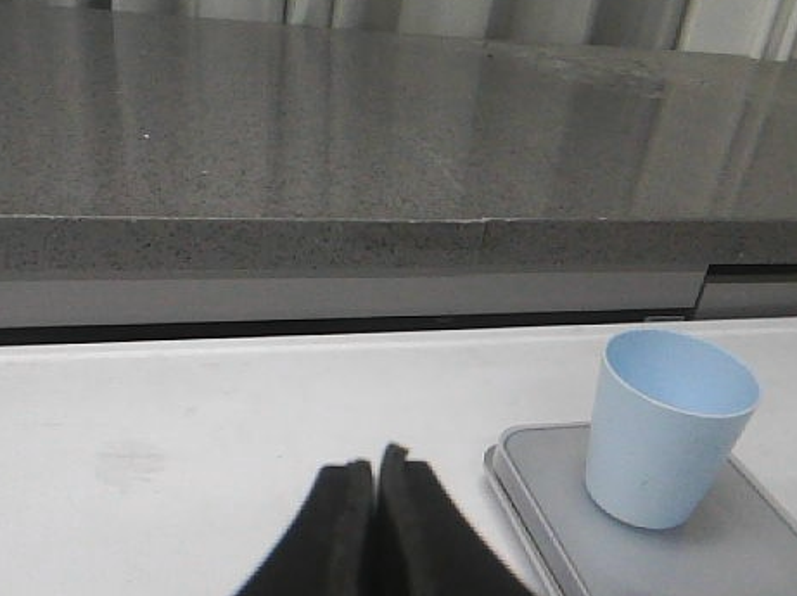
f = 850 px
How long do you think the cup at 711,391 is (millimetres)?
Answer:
approximately 102 mm
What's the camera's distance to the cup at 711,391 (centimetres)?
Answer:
approximately 43.9 cm
